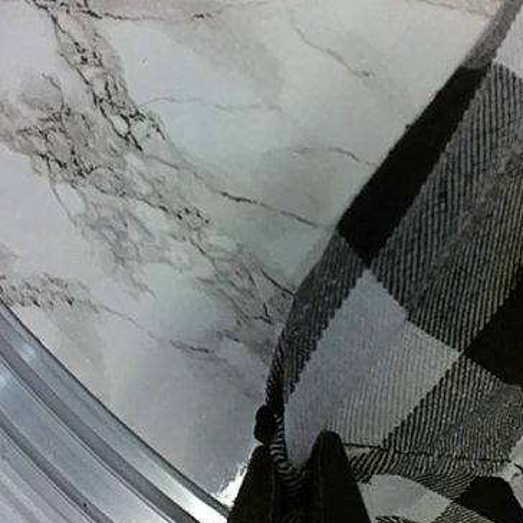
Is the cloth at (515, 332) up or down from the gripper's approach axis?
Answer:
up
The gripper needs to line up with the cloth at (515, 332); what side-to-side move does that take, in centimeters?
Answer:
4.8 right
